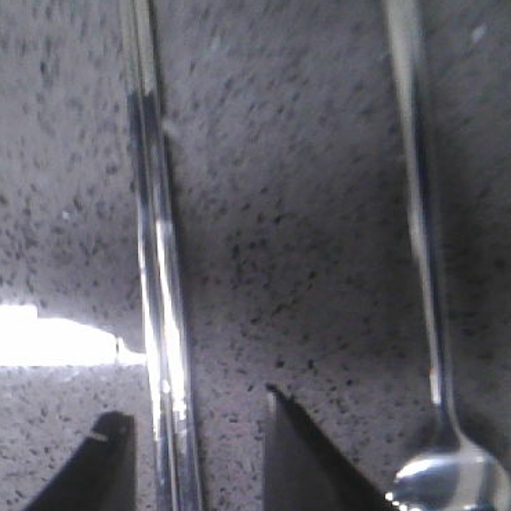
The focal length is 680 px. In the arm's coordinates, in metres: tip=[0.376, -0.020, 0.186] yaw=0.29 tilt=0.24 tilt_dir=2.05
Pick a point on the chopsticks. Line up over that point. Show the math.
Chopsticks: pixel (162, 303)
Going straight down, the gripper lands at: (216, 351)
Gap right in the picture ≈ -0.014 m
Gap up in the picture ≈ 0.015 m
Picture right, in the arm's axes = (cos(yaw), sin(yaw)) = (cos(0.29), sin(0.29)) = (0.958, 0.286)
Picture up, in the arm's axes = (-sin(yaw), cos(yaw)) = (-0.286, 0.958)
Move = gap right × picture right + gap up × picture up = -0.014 × (0.958, 0.286) + 0.015 × (-0.286, 0.958) = (-0.018, 0.010) m
New position = tip + move = (0.376, -0.020) + (-0.018, 0.010) = (0.358, -0.010) m
Distance to move = √((-0.018)² + 0.010²) = 0.021 m
Lined up to begin with (within 0.02 m)? 0.021 ≥ 0.02, so no
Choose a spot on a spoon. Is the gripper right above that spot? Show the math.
Spoon: pixel (426, 261)
Going straight down, the gripper lands at: (216, 351)
Gap right in the picture ≈ 0.059 m
Gap up in the picture ≈ 0.025 m
Picture right, in the arm's axes = (cos(yaw), sin(yaw)) = (cos(0.29), sin(0.29)) = (0.958, 0.286)
Picture up, in the arm's axes = (-sin(yaw), cos(yaw)) = (-0.286, 0.958)
Move = gap right × picture right + gap up × picture up = 0.059 × (0.958, 0.286) + 0.025 × (-0.286, 0.958) = (0.049, 0.041) m
New position = tip + move = (0.376, -0.020) + (0.049, 0.041) = (0.425, 0.021) m
Distance to move = √(0.049² + 0.041²) = 0.064 m
Lined up (within 0.02 m)? 0.064 ≥ 0.02, so no
